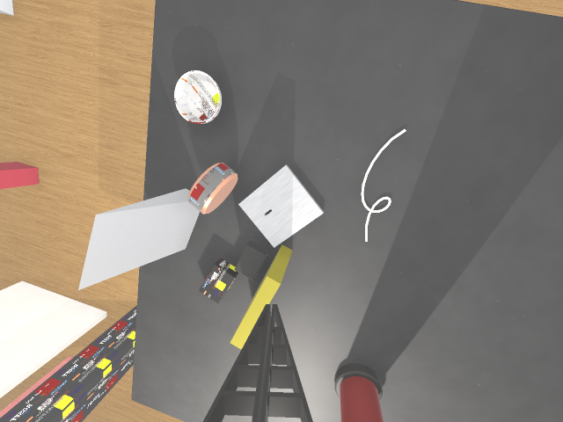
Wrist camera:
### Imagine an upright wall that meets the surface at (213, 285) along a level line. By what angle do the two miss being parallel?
90 deg

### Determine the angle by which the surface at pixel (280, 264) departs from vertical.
0 deg

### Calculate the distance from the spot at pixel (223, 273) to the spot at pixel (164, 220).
6 inches

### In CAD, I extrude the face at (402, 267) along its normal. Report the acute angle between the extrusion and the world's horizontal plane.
90 deg

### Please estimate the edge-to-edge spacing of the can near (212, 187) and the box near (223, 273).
4 inches

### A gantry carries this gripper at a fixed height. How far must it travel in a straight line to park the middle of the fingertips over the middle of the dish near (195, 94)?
10 inches

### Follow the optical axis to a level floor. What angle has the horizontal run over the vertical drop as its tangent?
18 deg

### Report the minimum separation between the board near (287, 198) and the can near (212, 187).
1 inch

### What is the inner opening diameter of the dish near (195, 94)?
3 inches

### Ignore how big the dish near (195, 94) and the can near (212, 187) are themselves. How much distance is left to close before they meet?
3 inches

